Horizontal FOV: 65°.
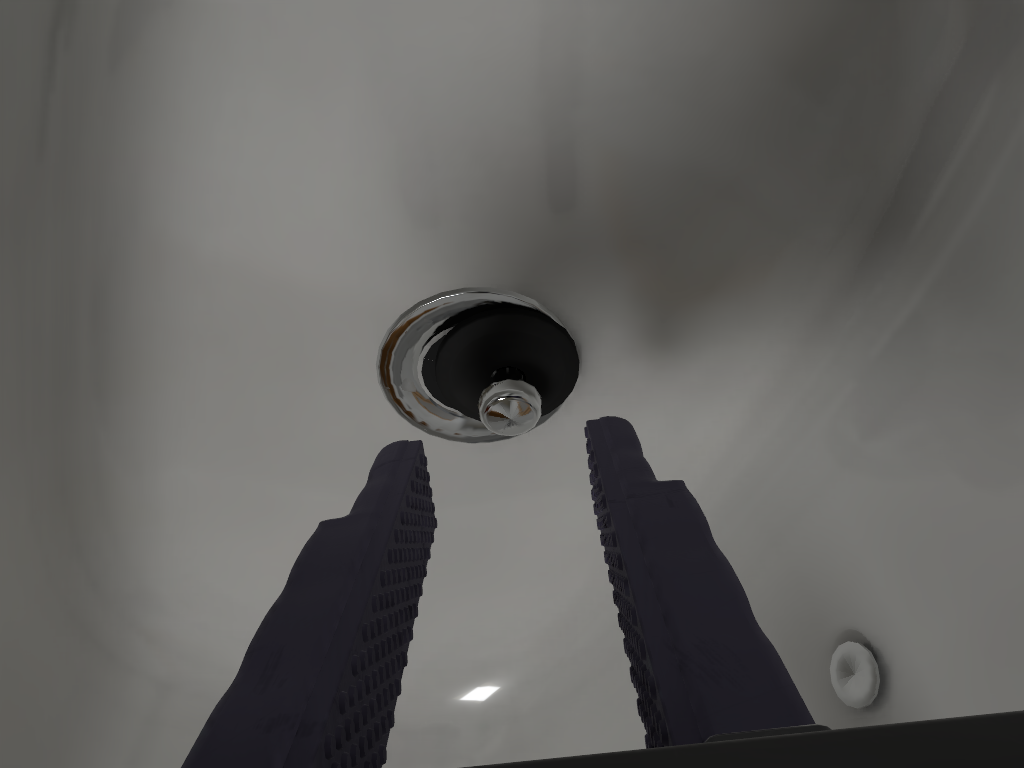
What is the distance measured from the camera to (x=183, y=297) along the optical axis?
243mm

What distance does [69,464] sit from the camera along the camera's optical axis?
10.58 inches

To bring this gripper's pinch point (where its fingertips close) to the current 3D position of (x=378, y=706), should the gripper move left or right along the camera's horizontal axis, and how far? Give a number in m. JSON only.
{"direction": "left", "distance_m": 0.020}

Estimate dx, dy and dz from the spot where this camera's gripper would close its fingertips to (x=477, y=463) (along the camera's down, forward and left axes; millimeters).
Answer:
(7, 95, 12)

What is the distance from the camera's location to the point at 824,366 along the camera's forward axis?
0.839 ft

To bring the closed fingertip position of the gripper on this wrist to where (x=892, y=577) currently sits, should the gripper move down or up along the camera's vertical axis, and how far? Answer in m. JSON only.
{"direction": "down", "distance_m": 0.031}

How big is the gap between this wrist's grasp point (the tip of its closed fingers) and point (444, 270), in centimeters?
7.2

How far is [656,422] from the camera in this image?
0.947 ft

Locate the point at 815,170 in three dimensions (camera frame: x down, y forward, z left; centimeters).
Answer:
(-6.0, 22.6, -8.5)

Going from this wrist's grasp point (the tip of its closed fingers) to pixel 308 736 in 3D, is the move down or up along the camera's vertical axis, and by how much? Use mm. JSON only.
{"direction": "down", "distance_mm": 20}

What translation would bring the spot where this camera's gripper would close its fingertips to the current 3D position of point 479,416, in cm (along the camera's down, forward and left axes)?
(-1.2, 7.0, 1.1)

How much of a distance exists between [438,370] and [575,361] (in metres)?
0.045

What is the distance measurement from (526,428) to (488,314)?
0.038 meters

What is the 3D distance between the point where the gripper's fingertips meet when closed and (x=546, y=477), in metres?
0.103

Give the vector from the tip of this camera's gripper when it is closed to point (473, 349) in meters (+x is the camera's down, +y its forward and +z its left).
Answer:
(-0.034, 0.050, 0.012)

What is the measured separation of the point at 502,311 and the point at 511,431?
0.038 m

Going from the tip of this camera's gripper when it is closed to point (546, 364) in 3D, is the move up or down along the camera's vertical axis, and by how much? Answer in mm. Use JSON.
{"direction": "up", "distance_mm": 29}

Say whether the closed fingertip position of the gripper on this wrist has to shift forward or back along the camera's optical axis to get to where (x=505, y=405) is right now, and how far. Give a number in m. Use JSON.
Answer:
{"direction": "forward", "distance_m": 0.041}

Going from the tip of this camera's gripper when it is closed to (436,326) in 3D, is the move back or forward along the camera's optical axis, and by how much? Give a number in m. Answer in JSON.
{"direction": "forward", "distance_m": 0.051}

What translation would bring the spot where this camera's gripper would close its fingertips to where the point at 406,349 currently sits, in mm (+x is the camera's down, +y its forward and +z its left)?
(-34, 56, 34)
